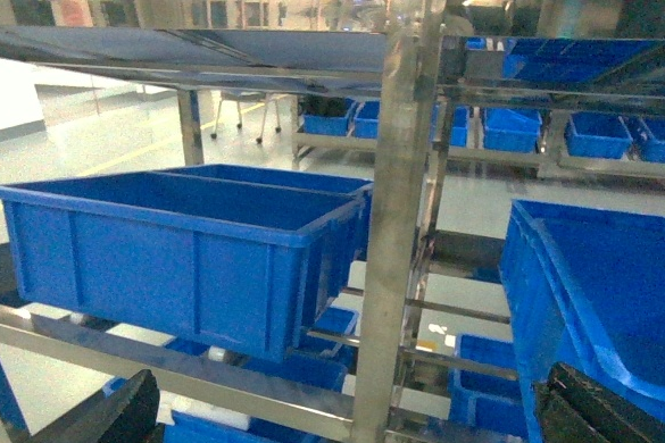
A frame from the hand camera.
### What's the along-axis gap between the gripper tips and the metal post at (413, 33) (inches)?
Projected onto the approach axis, the distance from the fingertips to the metal post at (413, 33) comes to 10.9 in.

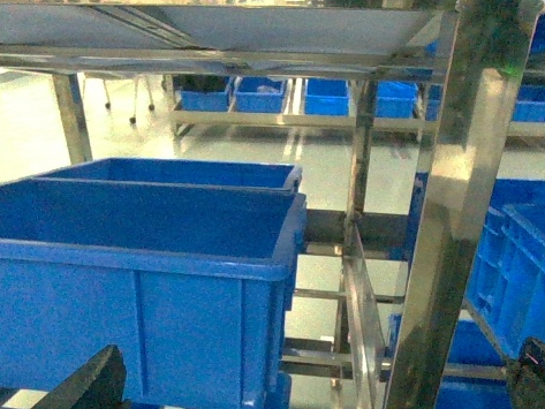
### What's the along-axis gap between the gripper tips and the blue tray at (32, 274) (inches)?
Projected onto the approach axis, the distance from the fingertips to the blue tray at (32, 274) comes to 11.8 in.

